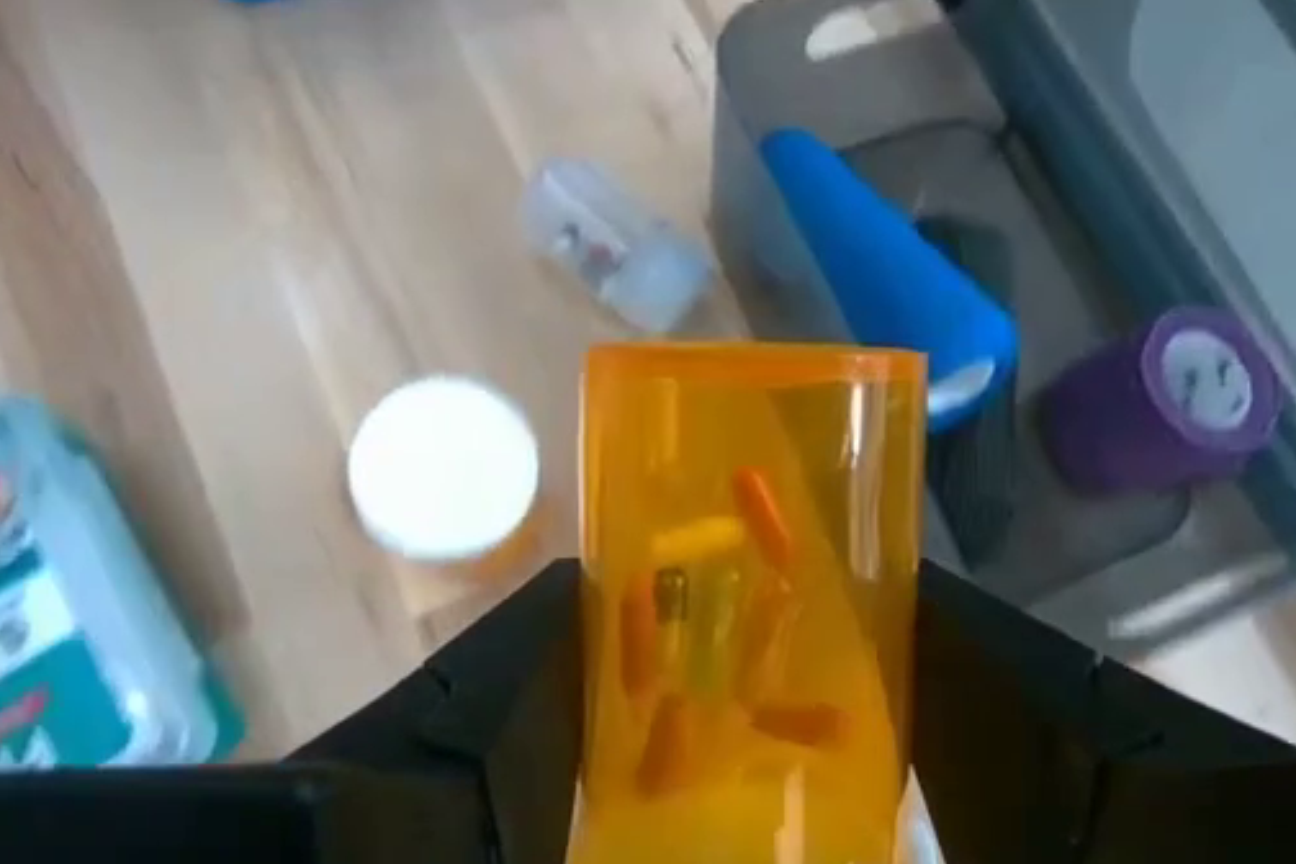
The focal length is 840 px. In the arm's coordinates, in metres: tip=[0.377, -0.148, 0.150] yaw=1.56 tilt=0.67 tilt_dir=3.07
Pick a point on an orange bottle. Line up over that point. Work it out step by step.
Orange bottle: at (749, 587)
Going straight down, the gripper lands at: (747, 591)
Error right in the picture ≈ -0.004 m
Error up in the picture ≈ -0.003 m
Picture right, in the arm's axes = (cos(yaw), sin(yaw)) = (cos(1.56), sin(1.56)) = (0.011, 1.000)
Picture up, in the arm's axes = (-sin(yaw), cos(yaw)) = (-1.000, 0.011)
Move = error right × picture right + error up × picture up = -0.004 × (0.011, 1.000) + (-0.003) × (-1.000, 0.011) = (0.003, -0.004) m
Target = tip + move = (0.377, -0.148) + (0.003, -0.004) = (0.380, -0.152) m
Distance to move = √(0.003² + (-0.004)²) = 0.005 m
Lined up to begin with (within 0.02 m)? 0.005 < 0.02, so yes
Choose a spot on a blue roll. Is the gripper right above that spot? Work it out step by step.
Blue roll: at (885, 273)
Going straight down, the gripper lands at: (747, 591)
Error right in the picture ≈ 0.052 m
Error up in the picture ≈ 0.099 m
Picture right, in the arm's axes = (cos(yaw), sin(yaw)) = (cos(1.56), sin(1.56)) = (0.011, 1.000)
Picture up, in the arm's axes = (-sin(yaw), cos(yaw)) = (-1.000, 0.011)
Move = error right × picture right + error up × picture up = 0.052 × (0.011, 1.000) + 0.099 × (-1.000, 0.011) = (-0.098, 0.053) m
Target = tip + move = (0.377, -0.148) + (-0.098, 0.053) = (0.279, -0.095) m
Distance to move = √((-0.098)² + 0.053²) = 0.111 m
Lined up (within 0.02 m)? 0.111 ≥ 0.02, so no
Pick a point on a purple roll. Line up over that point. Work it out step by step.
Purple roll: at (1166, 392)
Going straight down, the gripper lands at: (747, 591)
Error right in the picture ≈ 0.136 m
Error up in the picture ≈ 0.072 m
Picture right, in the arm's axes = (cos(yaw), sin(yaw)) = (cos(1.56), sin(1.56)) = (0.011, 1.000)
Picture up, in the arm's axes = (-sin(yaw), cos(yaw)) = (-1.000, 0.011)
Move = error right × picture right + error up × picture up = 0.136 × (0.011, 1.000) + 0.072 × (-1.000, 0.011) = (-0.071, 0.137) m
Target = tip + move = (0.377, -0.148) + (-0.071, 0.137) = (0.306, -0.011) m
Distance to move = √((-0.071)² + 0.137²) = 0.154 m
Lined up to begin with (within 0.02 m)? 0.154 ≥ 0.02, so no
